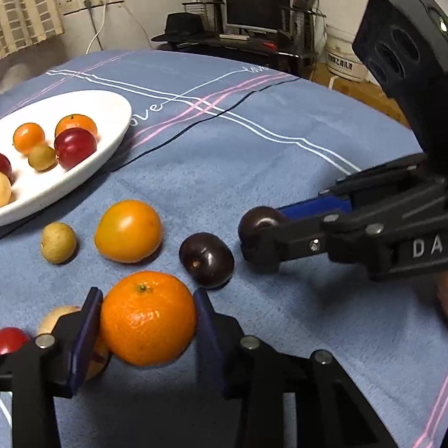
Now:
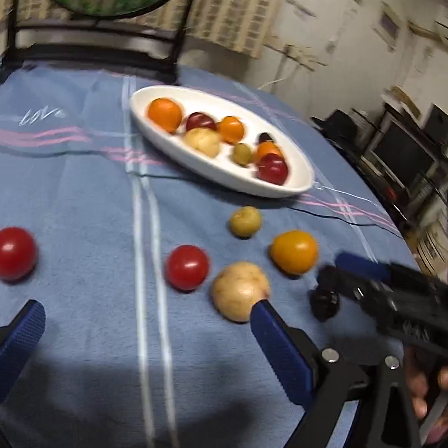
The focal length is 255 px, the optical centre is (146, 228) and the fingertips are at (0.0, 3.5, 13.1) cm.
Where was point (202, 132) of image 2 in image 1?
out of view
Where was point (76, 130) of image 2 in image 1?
out of view
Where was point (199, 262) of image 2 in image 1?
[9, 343]
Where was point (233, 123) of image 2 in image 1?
[23, 133]
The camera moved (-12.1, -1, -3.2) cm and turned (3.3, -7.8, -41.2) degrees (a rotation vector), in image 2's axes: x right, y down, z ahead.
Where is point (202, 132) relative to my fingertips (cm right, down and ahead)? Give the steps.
Match in image 1: out of view, so can't triangulate
Estimated depth ≈ 23.7 cm
Right of the camera ≈ 5.6 cm
Down from the camera ≈ -9.6 cm
Offset = (right, down, depth) − fingertips = (5.6, -9.6, 23.7) − (0.0, 3.5, 13.1) = (5.6, -13.1, 10.6) cm
Would the fingertips close on that exact spot? no
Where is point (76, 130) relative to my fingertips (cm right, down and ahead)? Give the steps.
Match in image 1: out of view, so can't triangulate
Estimated depth ≈ 24.3 cm
Right of the camera ≈ -7.3 cm
Down from the camera ≈ -10.1 cm
Offset = (right, down, depth) − fingertips = (-7.3, -10.1, 24.3) − (0.0, 3.5, 13.1) = (-7.3, -13.6, 11.2) cm
Would the fingertips close on that exact spot? no
